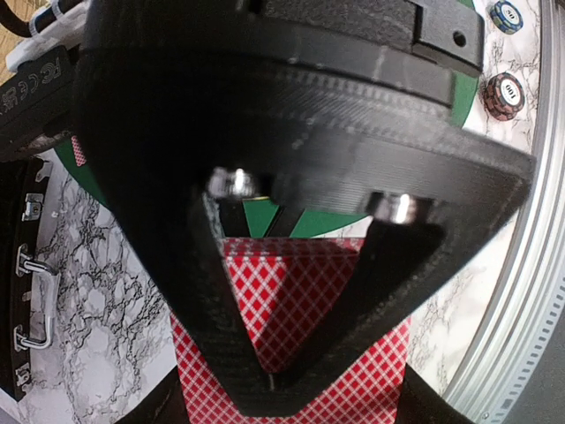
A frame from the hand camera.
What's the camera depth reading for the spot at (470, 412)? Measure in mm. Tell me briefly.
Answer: Measured from the camera, the spot at (470, 412) is 252 mm away.
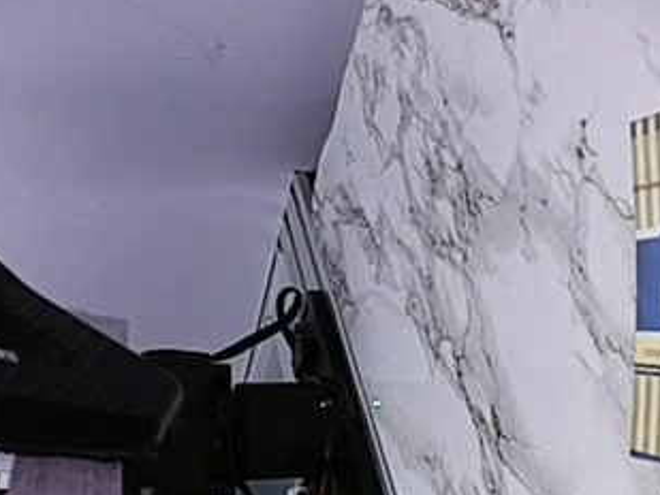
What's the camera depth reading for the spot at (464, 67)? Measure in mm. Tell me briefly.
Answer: Measured from the camera, the spot at (464, 67) is 323 mm away.
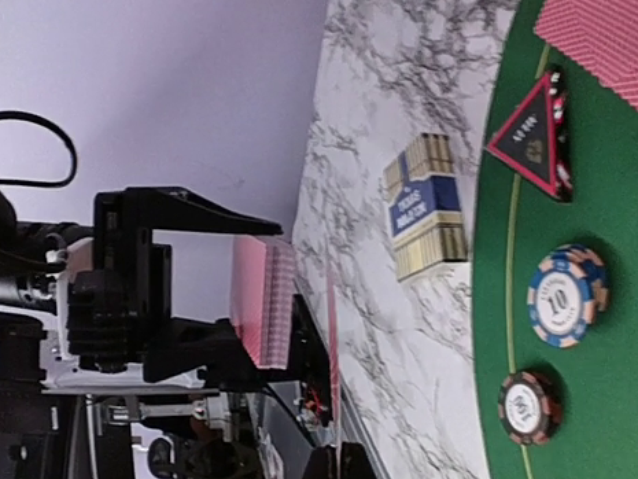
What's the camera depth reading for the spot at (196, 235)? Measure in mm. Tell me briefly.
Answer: Measured from the camera, the spot at (196, 235) is 739 mm away.
